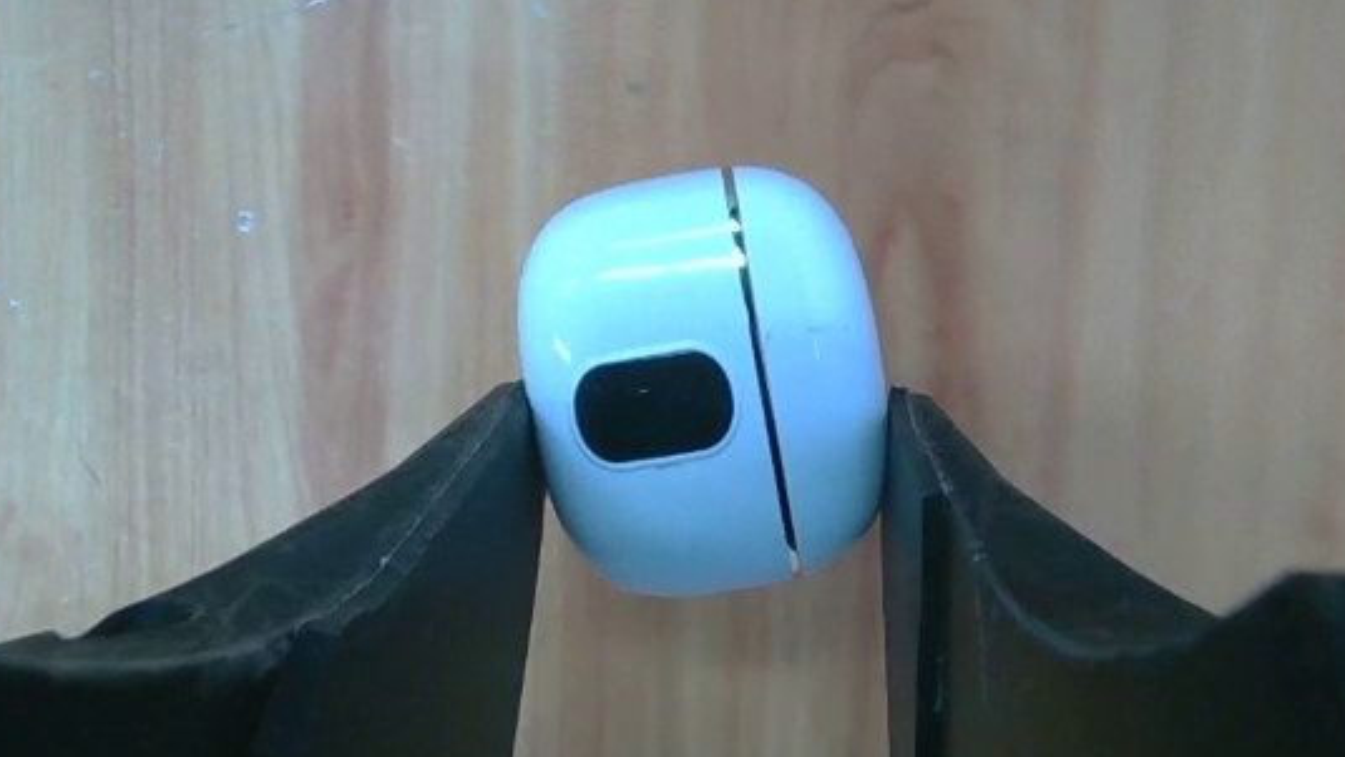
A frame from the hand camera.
**How wide is the white earbud from the gripper's point of view?
(A) 4 cm (B) 2 cm**
(A) 4 cm

